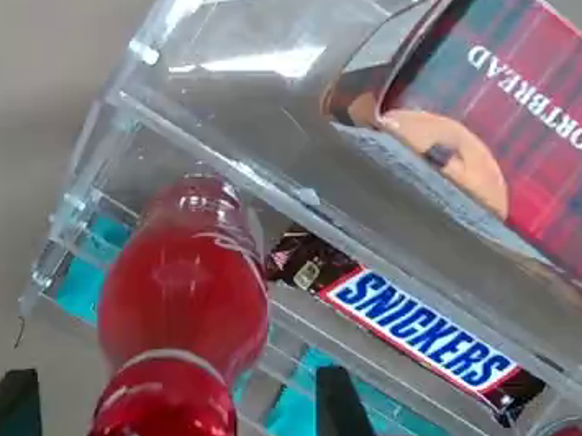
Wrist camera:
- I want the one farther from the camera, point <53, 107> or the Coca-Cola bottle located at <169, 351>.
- Point <53, 107>.
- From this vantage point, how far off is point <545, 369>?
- 237 millimetres.
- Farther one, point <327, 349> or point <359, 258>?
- Point <327, 349>.
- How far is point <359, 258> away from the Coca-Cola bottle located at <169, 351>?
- 108 millimetres.
